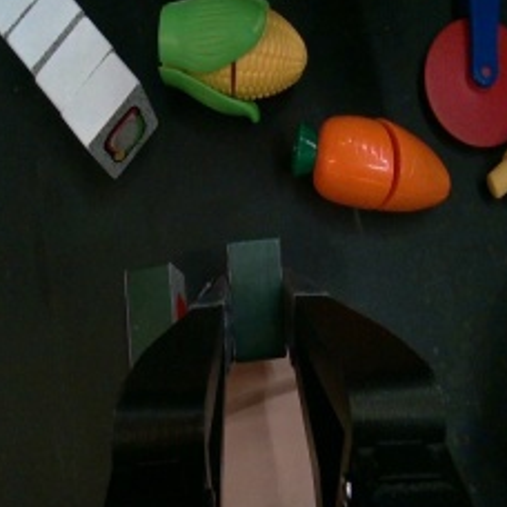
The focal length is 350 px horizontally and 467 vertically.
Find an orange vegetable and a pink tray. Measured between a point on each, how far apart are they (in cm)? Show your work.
Orange vegetable: pixel (376, 161), depth ≈ 17.1 cm
Pink tray: pixel (256, 443), depth ≈ 17.7 cm
Difference across the image ≈ 12.2 cm
Depth difference = 17.7 − 17.1 = 0.6 cm
Straight-line distance = √(difference across the image² + depth difference²) = √(12.2² + 0.6²) = 12.2 cm
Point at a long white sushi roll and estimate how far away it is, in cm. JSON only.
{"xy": [70, 65], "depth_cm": 17.0}
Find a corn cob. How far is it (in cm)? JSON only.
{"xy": [232, 50], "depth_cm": 17.3}
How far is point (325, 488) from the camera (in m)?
0.10
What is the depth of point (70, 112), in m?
0.17
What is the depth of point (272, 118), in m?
0.21
